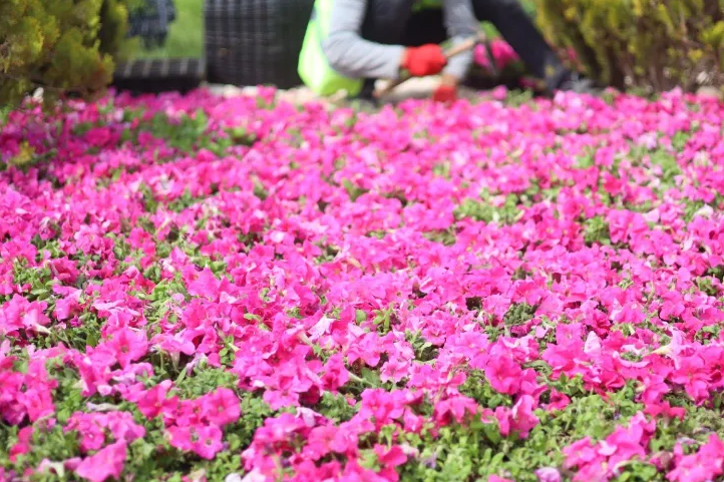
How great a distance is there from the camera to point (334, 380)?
8.36ft

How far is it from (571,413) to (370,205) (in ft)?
5.31

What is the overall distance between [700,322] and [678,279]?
320 mm

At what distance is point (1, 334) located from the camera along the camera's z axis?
284cm

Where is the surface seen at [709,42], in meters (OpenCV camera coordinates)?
(1.74, -0.99, 5.06)

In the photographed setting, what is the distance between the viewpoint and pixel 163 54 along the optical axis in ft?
28.5

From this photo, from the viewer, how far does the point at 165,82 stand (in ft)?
21.6

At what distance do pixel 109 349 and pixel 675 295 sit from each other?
5.12 feet

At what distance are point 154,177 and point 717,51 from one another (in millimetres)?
2885

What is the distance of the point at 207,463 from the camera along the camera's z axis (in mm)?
2345

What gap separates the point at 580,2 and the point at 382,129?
5.03ft

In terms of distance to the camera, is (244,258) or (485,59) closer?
(244,258)

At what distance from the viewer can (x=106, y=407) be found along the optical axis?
8.03 ft

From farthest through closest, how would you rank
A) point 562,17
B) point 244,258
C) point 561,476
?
1. point 562,17
2. point 244,258
3. point 561,476

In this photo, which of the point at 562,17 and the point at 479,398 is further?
the point at 562,17

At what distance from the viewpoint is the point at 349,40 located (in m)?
5.64

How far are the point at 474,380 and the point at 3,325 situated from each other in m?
1.28

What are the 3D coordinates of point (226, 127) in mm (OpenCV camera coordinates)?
(-672, -562, 5137)

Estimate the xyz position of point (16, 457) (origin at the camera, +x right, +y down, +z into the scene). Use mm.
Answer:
(-740, 464, 2266)

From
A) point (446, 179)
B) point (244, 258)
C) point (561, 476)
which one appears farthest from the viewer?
point (446, 179)

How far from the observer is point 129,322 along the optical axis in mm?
2890

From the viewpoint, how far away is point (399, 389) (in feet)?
8.34

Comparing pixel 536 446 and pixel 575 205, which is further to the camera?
pixel 575 205
